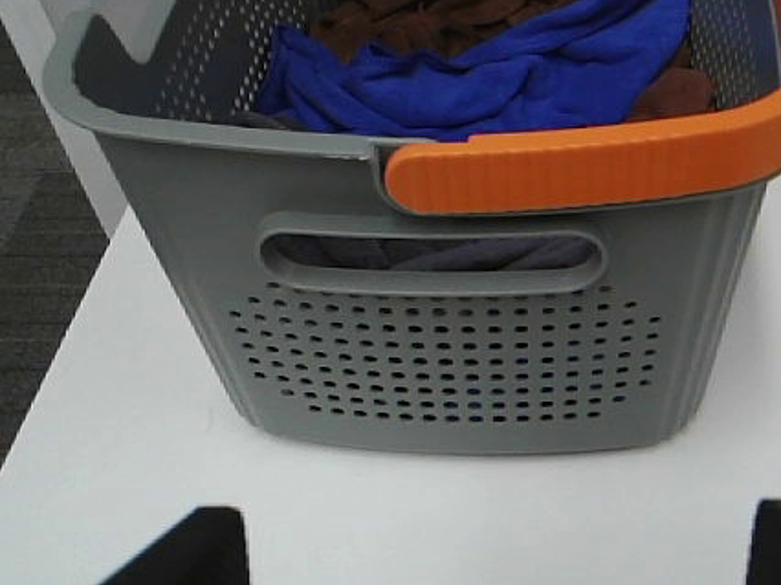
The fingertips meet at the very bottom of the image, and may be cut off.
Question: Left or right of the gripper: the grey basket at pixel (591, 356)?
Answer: Easy: right.

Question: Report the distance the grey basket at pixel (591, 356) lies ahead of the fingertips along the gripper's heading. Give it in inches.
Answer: 9.0in along the approach axis.

